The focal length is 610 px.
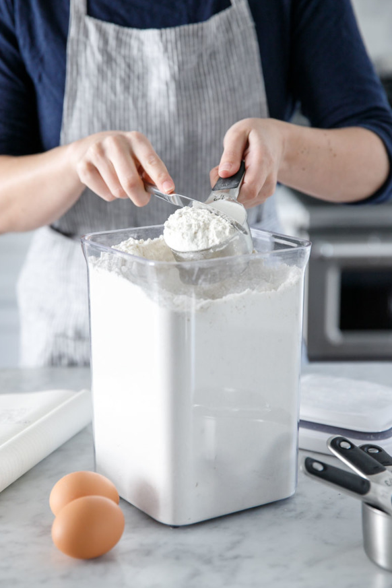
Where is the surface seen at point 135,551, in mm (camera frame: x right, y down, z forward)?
(-47, 202, 482)

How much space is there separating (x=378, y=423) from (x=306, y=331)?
134 centimetres

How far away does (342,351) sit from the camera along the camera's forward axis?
6.44 feet

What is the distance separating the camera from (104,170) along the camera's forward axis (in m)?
0.68

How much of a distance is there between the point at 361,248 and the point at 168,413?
1559 millimetres

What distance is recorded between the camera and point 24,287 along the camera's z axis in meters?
1.20

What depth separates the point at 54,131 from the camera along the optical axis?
1058mm

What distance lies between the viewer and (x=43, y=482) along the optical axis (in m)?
0.60

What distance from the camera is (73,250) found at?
3.67 feet

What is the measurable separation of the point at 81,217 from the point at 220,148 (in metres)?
0.27

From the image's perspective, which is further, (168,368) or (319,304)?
(319,304)

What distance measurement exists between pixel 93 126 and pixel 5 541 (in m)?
0.72

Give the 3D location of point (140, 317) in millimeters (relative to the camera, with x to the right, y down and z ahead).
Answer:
(-45, 19, 498)

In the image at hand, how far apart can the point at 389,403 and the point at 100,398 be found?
319 mm

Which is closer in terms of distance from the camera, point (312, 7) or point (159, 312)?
point (159, 312)

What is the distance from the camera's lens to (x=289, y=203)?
6.96 ft

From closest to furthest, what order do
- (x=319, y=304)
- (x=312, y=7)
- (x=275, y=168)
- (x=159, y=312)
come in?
1. (x=159, y=312)
2. (x=275, y=168)
3. (x=312, y=7)
4. (x=319, y=304)

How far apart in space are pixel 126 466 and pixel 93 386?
0.08m

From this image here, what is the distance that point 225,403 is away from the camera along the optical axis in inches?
20.0

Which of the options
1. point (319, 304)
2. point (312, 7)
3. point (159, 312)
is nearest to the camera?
point (159, 312)

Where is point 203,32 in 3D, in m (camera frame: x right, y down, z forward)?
(0.01, -0.43, 1.02)

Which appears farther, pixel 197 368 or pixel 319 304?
pixel 319 304

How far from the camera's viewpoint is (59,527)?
46cm
